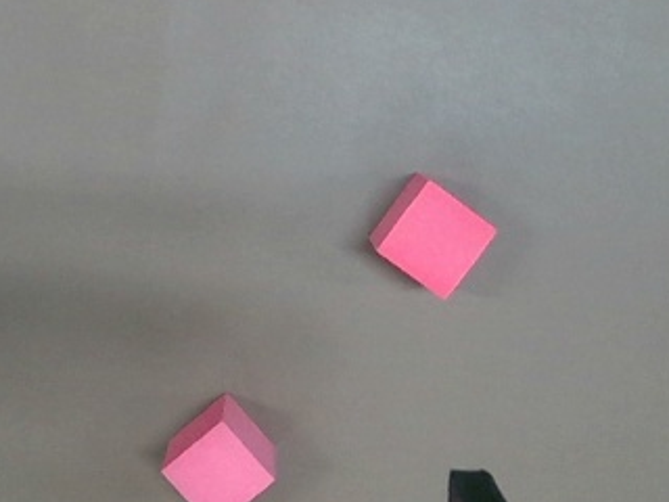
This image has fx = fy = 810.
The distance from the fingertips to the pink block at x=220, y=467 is 43 centimeters.
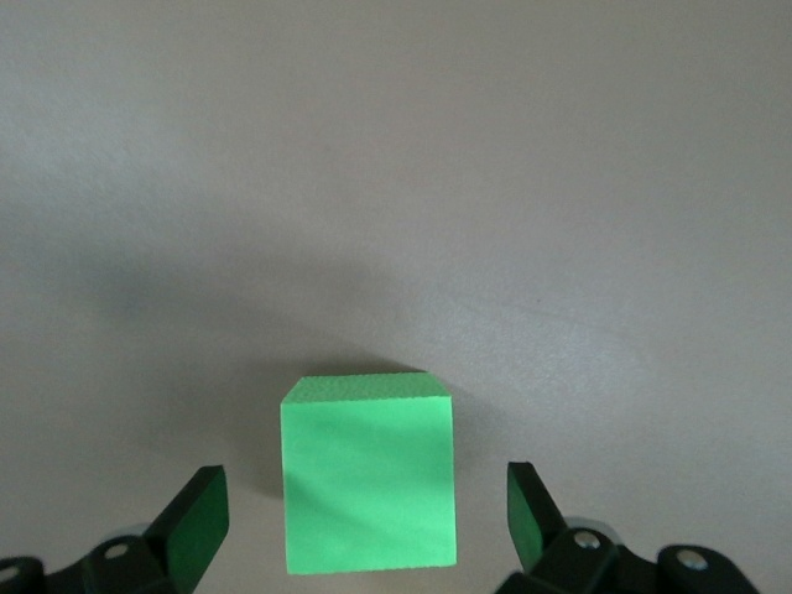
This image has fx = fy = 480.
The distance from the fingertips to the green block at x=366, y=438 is 1 centimeter.
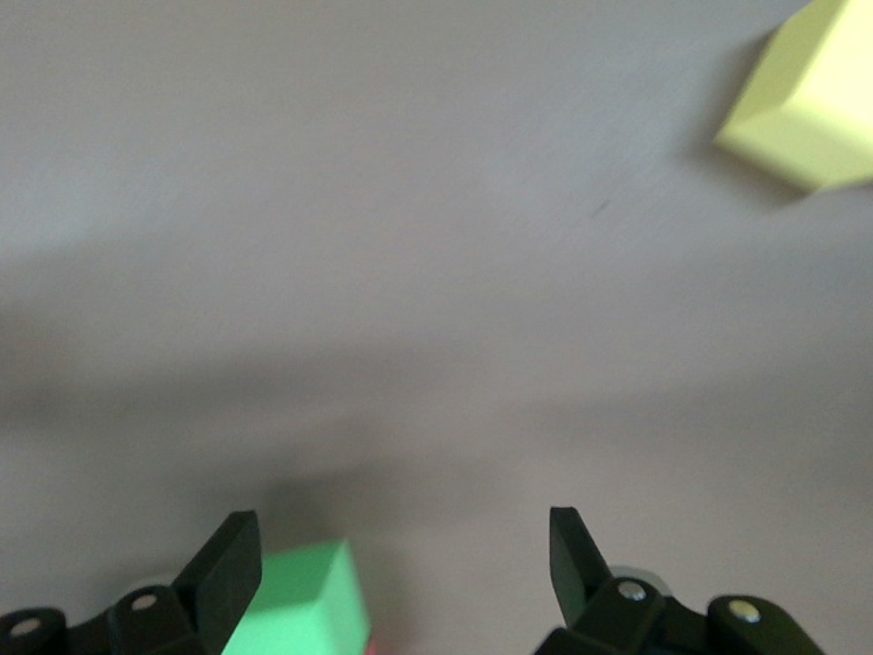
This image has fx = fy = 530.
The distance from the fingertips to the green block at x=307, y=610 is 13 centimeters.
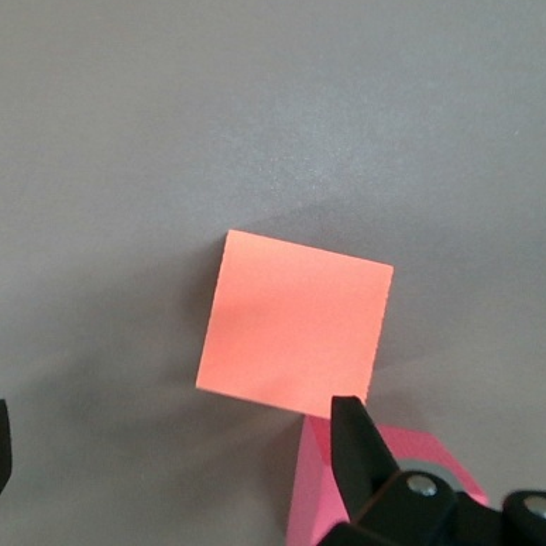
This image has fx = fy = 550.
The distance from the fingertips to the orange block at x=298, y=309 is 6 centimeters.
